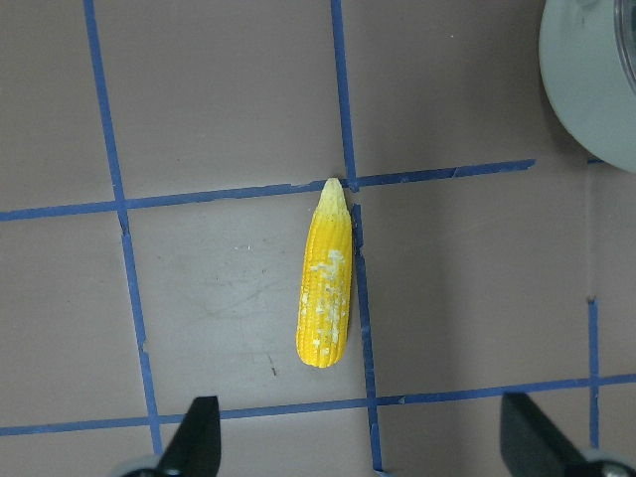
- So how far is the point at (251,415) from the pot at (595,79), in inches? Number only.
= 18.2
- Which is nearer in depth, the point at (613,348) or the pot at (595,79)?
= pot at (595,79)
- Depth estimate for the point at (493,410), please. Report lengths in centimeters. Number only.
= 50.8
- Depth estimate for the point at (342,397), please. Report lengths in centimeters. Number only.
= 50.9
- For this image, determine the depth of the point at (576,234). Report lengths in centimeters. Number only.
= 47.7
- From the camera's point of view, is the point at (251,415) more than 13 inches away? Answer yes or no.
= yes
